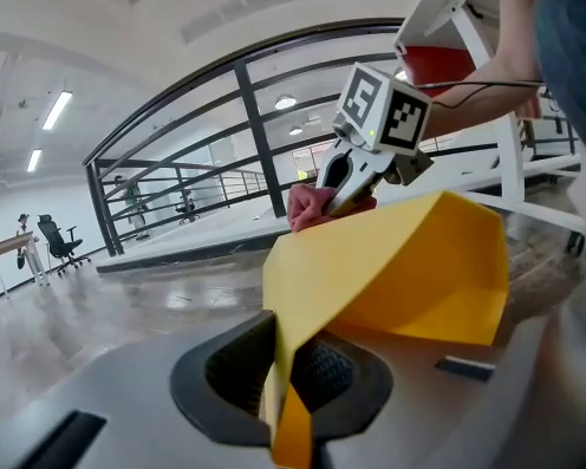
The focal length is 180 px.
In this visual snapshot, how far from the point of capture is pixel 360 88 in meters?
0.145

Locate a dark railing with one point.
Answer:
(248, 129)

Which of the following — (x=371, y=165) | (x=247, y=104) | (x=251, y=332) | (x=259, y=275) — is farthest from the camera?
(x=247, y=104)

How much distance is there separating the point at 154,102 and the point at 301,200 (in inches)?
47.29

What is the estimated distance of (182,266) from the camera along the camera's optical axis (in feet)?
2.649

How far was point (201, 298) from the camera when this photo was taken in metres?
0.481

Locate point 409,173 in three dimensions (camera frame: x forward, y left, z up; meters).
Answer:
(0.193, -0.142, 0.072)

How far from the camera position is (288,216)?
0.252 meters

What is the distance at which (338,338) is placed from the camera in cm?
7.7

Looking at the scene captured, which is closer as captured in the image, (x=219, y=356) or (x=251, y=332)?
(x=219, y=356)

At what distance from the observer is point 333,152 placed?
0.242 metres

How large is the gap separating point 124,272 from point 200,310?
103.2cm

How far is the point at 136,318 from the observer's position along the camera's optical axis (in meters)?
0.405

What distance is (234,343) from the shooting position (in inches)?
2.75

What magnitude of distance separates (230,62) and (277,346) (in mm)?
1133

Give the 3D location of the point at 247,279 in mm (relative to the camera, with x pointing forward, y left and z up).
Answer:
(545, 142, -144)

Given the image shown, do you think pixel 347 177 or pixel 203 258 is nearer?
pixel 347 177

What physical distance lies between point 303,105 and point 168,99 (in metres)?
0.785
